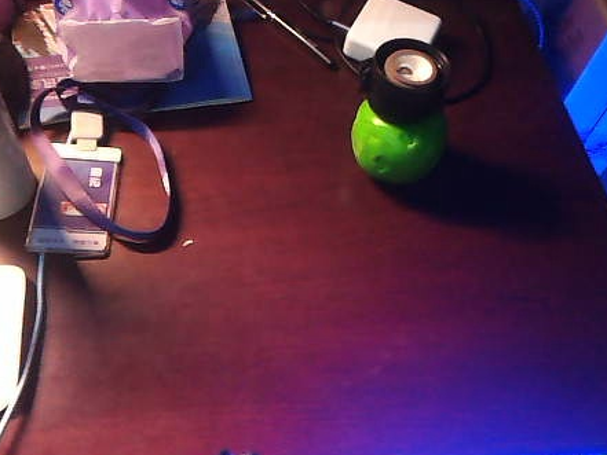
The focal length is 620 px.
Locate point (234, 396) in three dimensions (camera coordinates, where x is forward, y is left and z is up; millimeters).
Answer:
(446, 49, -120)

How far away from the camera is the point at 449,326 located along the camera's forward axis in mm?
491

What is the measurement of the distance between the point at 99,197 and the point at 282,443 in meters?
0.247

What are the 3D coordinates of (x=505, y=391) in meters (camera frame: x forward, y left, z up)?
(0.468, -0.150, -0.121)

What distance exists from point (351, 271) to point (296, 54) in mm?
253

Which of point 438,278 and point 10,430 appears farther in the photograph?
point 438,278

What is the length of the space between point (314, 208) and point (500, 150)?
0.635 ft

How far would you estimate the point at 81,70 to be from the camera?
536 mm

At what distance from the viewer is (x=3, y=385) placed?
425mm

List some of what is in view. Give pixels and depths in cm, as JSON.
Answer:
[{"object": "green apple", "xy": [399, 140], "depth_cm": 50.1}, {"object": "black thermos bottle cap", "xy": [408, 81], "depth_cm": 47.2}, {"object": "table", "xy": [300, 322], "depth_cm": 48.0}]

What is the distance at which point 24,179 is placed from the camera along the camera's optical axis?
1.618 feet

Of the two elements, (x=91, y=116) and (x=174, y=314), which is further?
(x=91, y=116)

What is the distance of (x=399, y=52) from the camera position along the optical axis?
0.489 m

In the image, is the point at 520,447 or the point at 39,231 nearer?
the point at 520,447

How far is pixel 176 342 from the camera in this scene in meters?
0.463

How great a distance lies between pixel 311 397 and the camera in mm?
451

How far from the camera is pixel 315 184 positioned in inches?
21.67

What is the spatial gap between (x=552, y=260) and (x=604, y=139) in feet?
1.173
